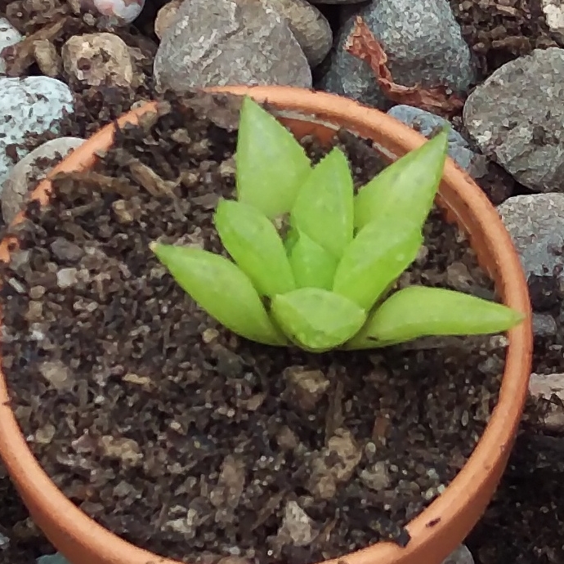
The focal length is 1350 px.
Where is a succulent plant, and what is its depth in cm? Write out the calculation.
Location: (324, 251)
Opposite edges: (151, 244), (521, 316)
Span in the image = sqrt((521 - 151)^2 + (316 - 244)^2) = 377 px
Actual span: about 5.1 cm
Distance = focal length * actual span / span in the image = 1350 * 5.1 / 377 = 18.3 cm
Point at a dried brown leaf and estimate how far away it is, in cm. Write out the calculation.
Location: (386, 81)
Opposite edges: (348, 37), (451, 115)
Span in the image = sqrt((451 - 348)^2 + (115 - 37)^2) = 129 px
Actual span: about 2.5 cm
Distance = focal length * actual span / span in the image = 1350 * 2.5 / 129 = 26.2 cm
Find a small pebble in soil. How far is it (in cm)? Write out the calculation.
Location: (98, 60)
Opposite edges: (60, 51), (132, 69)
Span in the image = sqrt((132 - 60)^2 + (69 - 51)^2) = 74 px
Actual span: about 1.4 cm
Distance = focal length * actual span / span in the image = 1350 * 1.4 / 74 = 25.5 cm
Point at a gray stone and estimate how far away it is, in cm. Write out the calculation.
Location: (431, 126)
Opposite edges: (395, 105), (473, 158)
Span in the image = sqrt((473 - 395)^2 + (158 - 105)^2) = 94 px
Actual span: about 1.8 cm
Distance = focal length * actual span / span in the image = 1350 * 1.8 / 94 = 25.9 cm
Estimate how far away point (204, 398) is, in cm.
19.1
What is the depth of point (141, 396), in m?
0.192
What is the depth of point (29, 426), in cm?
19.0
